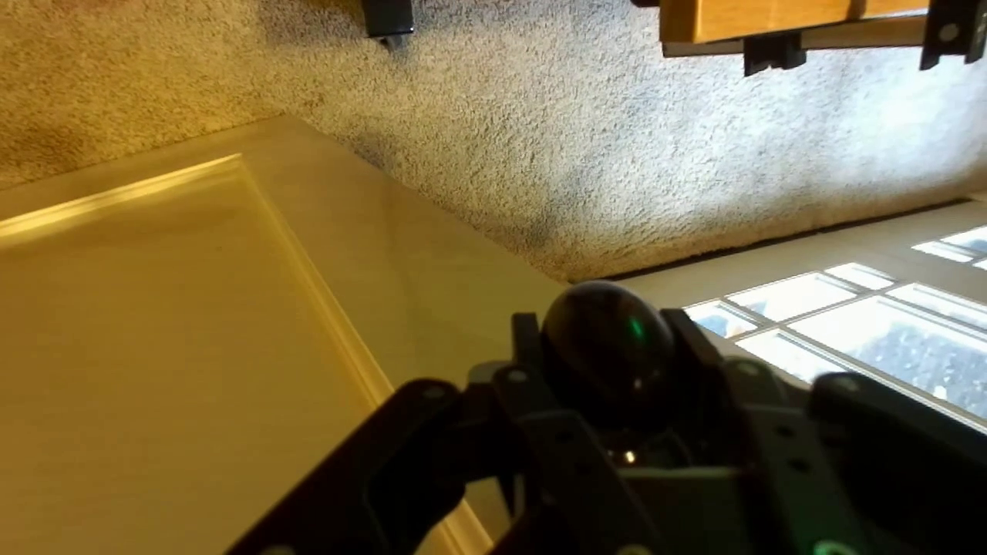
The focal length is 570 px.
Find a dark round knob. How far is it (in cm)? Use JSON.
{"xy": [608, 341], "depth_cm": 14.1}
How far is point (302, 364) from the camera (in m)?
0.304
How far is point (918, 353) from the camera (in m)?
1.076
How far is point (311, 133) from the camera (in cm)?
75.8
